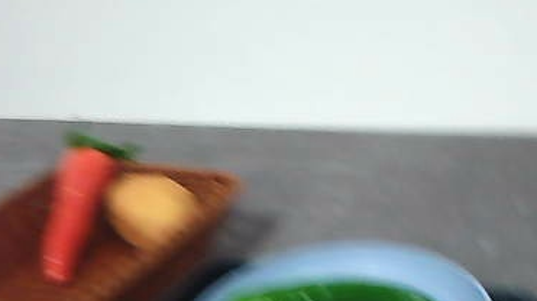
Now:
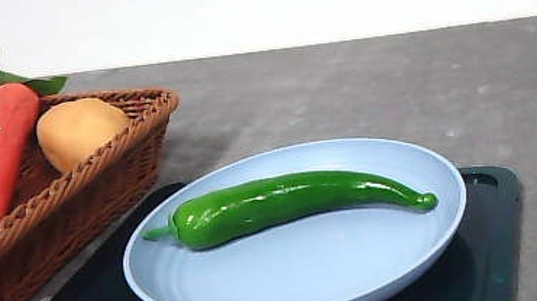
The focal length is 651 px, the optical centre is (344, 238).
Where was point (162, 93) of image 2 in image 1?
[229, 178]
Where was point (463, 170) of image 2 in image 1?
[495, 293]
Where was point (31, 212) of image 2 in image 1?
[103, 291]
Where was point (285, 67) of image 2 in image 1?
[335, 150]
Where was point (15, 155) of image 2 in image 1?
[88, 221]
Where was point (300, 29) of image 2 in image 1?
[353, 115]
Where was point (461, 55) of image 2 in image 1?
[502, 164]
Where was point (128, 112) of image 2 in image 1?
[196, 195]
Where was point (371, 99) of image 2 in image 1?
[414, 198]
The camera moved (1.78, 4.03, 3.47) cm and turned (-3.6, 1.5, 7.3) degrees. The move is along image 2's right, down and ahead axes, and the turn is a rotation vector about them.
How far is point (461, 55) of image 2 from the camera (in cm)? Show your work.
In image 1: (502, 164)
Lens distortion: small
With the camera's turn undone = (502, 164) rotated by (3.6, -1.5, -7.3) degrees = (472, 104)
Shift in y = 104 - 55 = 49 px
Pixels from centre = 104 - 238 = -134 px
Depth = (focal length · move down - pixels from centre · move ahead) / shift = (651 · 4.03 - (-134) · 3.47) / 49 = (2623.53 - (-464.98)) / 49 = 3088.51 / 49 = 63.0 cm
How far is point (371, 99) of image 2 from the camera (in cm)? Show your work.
In image 1: (414, 198)
Lens distortion: small
With the camera's turn undone = (414, 198) rotated by (3.6, -1.5, -7.3) degrees = (389, 149)
Shift in y = 149 - 99 = 50 px
Pixels from centre = 149 - 238 = -89 px
Depth = (focal length · move down - pixels from centre · move ahead) / shift = (651 · 4.03 - (-89) · 3.47) / 50 = (2623.53 - (-308.83)) / 50 = 2932.36 / 50 = 58.6 cm
